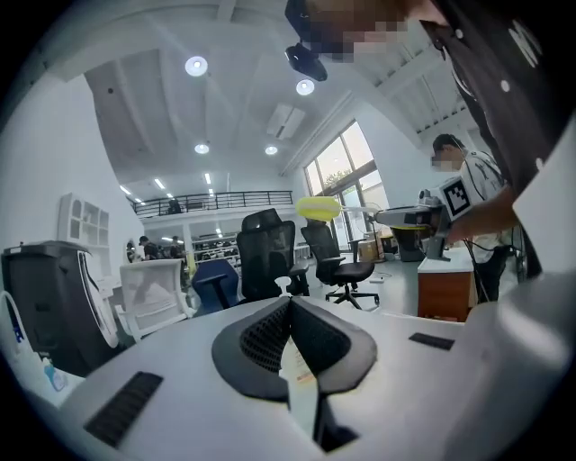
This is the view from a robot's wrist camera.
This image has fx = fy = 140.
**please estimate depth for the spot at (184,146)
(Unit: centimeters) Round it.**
413

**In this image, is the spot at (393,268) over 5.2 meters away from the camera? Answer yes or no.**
No.

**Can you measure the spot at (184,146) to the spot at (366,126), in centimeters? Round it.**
658

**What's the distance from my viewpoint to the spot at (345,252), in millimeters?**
5036

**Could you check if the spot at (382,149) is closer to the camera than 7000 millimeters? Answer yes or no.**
Yes.

